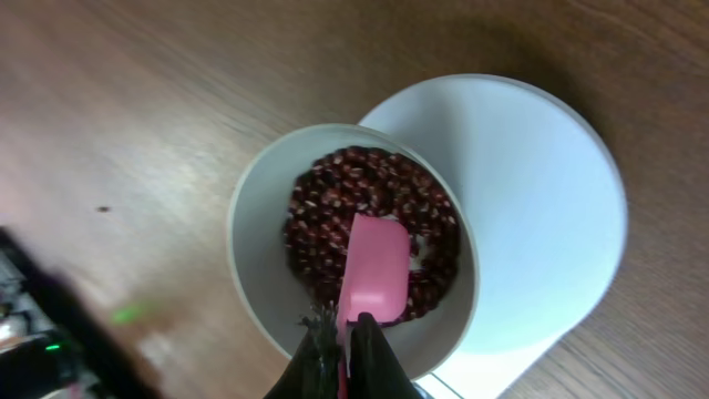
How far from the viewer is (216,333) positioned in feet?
1.069

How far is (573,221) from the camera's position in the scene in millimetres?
155

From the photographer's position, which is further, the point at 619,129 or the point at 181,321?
the point at 181,321

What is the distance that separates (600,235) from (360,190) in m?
0.106

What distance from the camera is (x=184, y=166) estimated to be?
1.001 ft

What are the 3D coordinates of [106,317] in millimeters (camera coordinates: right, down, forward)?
(-275, 133, 400)

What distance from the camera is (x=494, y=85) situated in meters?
0.161

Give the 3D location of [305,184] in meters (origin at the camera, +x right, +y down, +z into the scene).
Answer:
(-0.022, -0.007, 0.169)

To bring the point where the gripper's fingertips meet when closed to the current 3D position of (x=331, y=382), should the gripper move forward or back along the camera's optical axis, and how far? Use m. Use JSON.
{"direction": "back", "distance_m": 0.030}

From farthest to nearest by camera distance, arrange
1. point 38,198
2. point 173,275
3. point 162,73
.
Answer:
1. point 38,198
2. point 173,275
3. point 162,73

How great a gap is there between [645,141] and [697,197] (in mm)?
35

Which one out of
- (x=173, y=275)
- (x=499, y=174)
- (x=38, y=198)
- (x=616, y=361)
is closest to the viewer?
(x=499, y=174)

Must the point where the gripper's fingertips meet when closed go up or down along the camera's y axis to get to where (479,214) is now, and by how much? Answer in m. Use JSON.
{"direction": "up", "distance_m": 0.028}

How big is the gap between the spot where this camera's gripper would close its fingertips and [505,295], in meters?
0.108

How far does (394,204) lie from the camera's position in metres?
0.155

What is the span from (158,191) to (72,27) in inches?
7.01

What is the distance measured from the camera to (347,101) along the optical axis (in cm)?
23.3

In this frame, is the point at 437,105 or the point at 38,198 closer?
the point at 437,105

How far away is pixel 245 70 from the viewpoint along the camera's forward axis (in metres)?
0.262

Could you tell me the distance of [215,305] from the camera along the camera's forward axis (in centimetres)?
32.0

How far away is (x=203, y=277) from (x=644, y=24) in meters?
0.344

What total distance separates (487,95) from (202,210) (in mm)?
244

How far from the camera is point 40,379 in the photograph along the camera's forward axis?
0.364 metres

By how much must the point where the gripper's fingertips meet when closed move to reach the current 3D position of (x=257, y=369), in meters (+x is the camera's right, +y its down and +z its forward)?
(-0.082, 0.114, 0.217)

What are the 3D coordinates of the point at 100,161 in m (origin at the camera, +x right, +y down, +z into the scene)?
(-0.249, -0.037, 0.353)

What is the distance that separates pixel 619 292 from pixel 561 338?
0.134ft

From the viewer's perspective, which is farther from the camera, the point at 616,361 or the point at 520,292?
the point at 616,361
